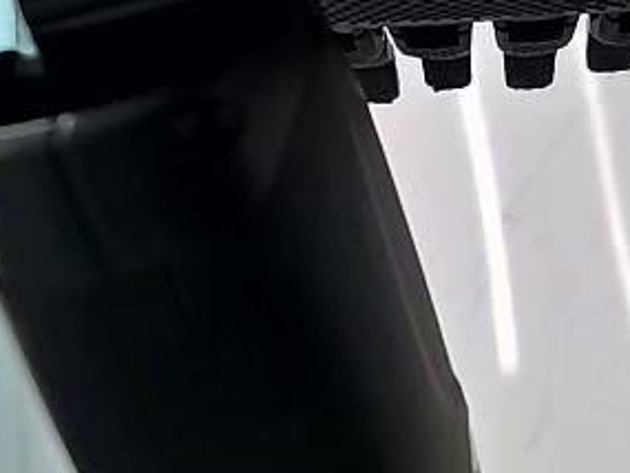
Of point (465,277) and point (571,281), the lower depth value goes to point (571,281).
Of point (113,385) and point (562,200), the shallower in depth is point (113,385).
Point (113,385) lies at a distance from point (465,277) of about 30.9 inches.
